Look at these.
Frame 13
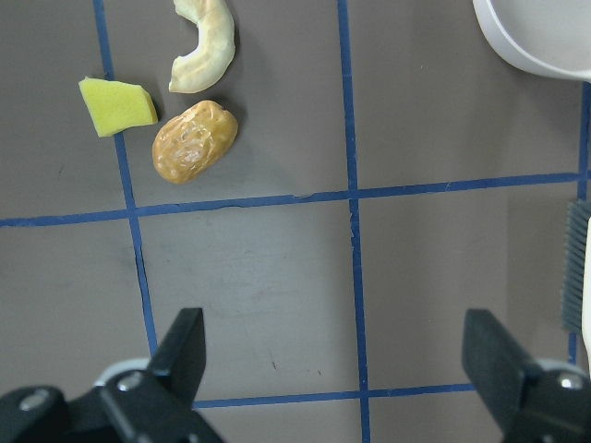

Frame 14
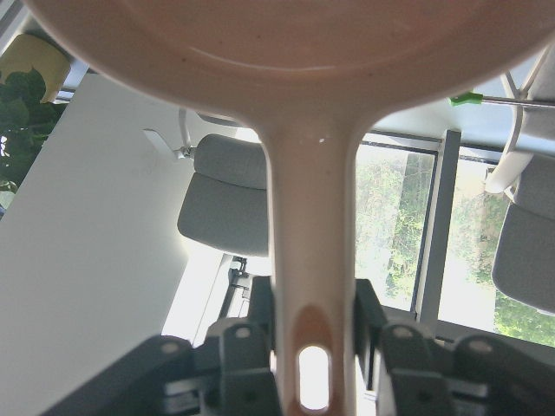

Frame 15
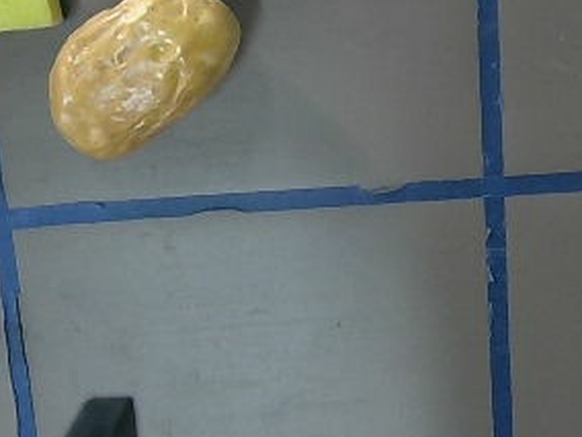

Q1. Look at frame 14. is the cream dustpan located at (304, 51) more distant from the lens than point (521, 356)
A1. Yes.

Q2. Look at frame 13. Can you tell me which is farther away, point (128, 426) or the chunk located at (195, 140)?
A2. The chunk located at (195, 140).

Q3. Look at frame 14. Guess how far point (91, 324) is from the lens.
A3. Approx. 1811 mm.

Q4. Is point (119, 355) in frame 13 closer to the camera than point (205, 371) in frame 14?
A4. No.

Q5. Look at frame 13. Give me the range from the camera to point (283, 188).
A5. Approx. 453 mm.

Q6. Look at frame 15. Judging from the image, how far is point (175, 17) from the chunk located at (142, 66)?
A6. Approx. 25 mm.

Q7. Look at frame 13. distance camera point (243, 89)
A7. Approx. 437 mm.

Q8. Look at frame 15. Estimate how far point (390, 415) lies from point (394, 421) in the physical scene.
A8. Approx. 4 mm.

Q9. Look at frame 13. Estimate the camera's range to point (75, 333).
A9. Approx. 481 mm.

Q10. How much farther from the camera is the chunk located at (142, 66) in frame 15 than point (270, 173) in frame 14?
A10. 264 mm.

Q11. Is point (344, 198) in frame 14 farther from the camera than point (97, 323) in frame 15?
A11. No.

